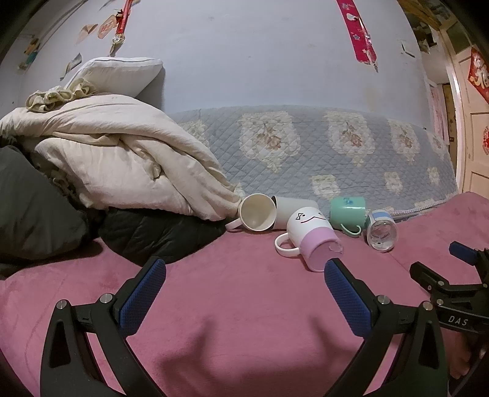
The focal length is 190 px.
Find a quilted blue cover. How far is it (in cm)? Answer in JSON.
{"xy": [320, 154], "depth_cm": 54.5}
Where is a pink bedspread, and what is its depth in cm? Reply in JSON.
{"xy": [238, 320], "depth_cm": 17.4}
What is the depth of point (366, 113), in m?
0.531
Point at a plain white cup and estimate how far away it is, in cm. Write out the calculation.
Pixel: (257, 210)
Opposite edges: (250, 230), (252, 194)
Size in pixels = sqrt((252 - 250)^2 + (230 - 194)^2) = 36 px
Physical size: about 7.7 cm
Depth = focal length * physical size / size in pixels = 190 * 7.7 / 36 = 40.6 cm
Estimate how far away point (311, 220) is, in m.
0.294
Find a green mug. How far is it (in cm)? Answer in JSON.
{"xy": [347, 211], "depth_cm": 39.5}
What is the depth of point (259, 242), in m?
0.363
